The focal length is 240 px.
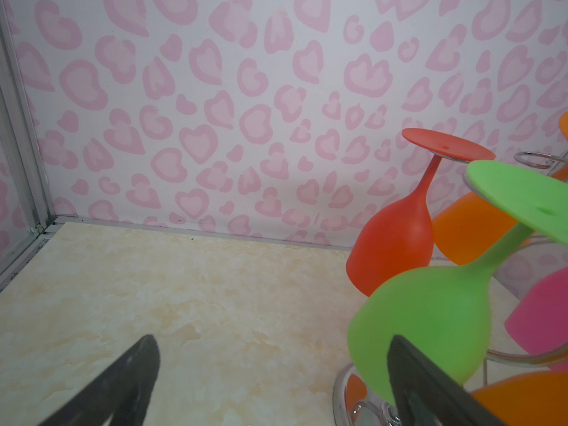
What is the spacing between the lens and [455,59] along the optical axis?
49.1 centimetres

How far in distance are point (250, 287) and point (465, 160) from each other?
0.371 metres

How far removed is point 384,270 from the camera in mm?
269

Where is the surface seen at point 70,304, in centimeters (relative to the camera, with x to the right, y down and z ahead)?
(-31.7, 12.7, 33.4)

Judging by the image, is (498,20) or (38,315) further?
(498,20)

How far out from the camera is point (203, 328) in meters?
0.366

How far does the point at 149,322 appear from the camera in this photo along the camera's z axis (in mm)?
347

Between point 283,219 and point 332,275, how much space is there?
16.9cm

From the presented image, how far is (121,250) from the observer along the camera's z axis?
436 millimetres

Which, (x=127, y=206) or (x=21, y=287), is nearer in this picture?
(x=21, y=287)

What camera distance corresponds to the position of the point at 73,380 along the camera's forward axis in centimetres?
26.9

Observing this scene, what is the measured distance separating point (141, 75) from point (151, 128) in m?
0.083

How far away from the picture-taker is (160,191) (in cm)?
50.1

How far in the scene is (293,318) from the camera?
428 millimetres

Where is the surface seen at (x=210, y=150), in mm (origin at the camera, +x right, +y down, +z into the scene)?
(-152, -120, 481)

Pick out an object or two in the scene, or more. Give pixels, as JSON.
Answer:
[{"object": "green glass", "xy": [429, 317]}]

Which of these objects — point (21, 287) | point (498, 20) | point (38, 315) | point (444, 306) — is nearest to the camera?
point (444, 306)

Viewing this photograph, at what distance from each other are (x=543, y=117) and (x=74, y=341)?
99.5cm
